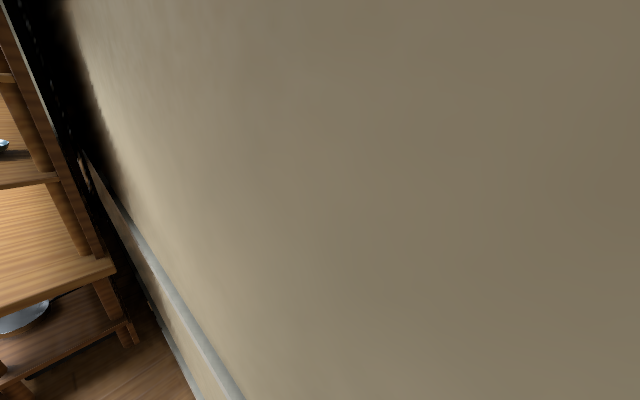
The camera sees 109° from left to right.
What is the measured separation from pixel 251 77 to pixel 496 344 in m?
0.313

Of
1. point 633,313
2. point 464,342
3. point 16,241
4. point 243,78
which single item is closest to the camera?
point 633,313

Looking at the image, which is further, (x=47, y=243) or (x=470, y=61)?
(x=47, y=243)

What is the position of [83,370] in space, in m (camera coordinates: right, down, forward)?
(-1.537, 1.108, 1.498)

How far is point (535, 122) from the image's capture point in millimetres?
113

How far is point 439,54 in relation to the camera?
0.131m

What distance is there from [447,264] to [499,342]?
0.191 feet

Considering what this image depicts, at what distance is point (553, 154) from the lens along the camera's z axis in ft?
0.366

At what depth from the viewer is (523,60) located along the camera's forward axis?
0.110m

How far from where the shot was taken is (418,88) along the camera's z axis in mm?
143

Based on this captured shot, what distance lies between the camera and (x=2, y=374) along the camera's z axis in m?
1.179

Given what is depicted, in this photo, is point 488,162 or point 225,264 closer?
point 488,162

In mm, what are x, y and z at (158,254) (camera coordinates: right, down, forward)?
(-716, 242, 1021)

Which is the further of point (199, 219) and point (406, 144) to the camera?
point (199, 219)

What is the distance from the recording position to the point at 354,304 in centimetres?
23.9

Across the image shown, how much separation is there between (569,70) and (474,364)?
0.190 meters

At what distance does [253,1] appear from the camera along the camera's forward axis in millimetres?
215

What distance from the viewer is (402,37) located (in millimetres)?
141

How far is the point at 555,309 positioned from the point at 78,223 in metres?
1.762

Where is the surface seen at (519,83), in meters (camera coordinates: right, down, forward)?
(0.097, -0.057, 0.113)

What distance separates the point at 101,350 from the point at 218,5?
91.71 inches

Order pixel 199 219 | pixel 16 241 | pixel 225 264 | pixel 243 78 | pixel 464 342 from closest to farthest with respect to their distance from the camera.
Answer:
pixel 464 342, pixel 243 78, pixel 225 264, pixel 199 219, pixel 16 241

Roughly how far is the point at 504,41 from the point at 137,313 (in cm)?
254.9
